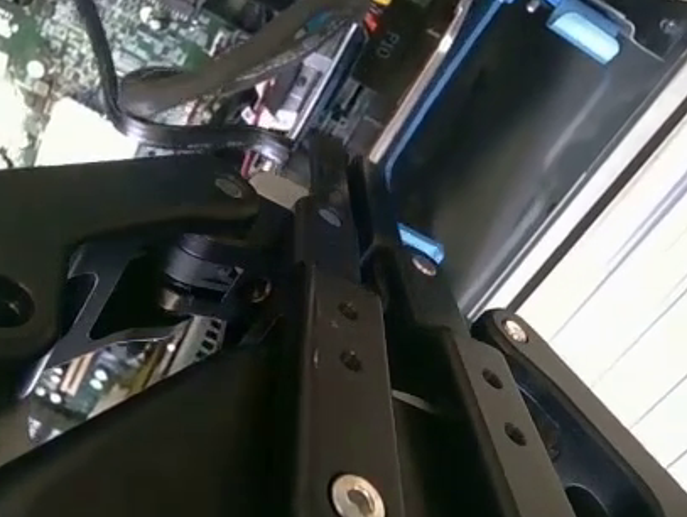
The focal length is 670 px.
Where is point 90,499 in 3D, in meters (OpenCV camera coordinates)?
(-0.024, 0.022, 0.063)

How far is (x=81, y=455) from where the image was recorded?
67 mm

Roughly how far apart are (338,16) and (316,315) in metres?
0.088

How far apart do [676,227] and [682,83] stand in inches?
8.77

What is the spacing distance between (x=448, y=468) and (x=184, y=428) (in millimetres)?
33

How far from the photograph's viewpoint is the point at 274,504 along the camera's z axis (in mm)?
69

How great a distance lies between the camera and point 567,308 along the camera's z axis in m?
0.382

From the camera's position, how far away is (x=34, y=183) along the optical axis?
0.089 metres

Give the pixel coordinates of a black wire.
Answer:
(215, 73)

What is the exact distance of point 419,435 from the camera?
0.295 feet

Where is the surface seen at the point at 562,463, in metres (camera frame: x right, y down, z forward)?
(0.033, 0.031, 0.104)

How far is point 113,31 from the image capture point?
298 millimetres

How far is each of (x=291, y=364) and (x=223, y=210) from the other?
0.032m

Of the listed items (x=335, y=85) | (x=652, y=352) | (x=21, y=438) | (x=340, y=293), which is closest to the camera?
(x=21, y=438)

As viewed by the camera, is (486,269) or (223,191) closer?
(223,191)

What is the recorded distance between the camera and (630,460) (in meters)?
0.098

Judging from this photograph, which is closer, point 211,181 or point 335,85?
point 211,181

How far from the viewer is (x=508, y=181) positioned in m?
0.217
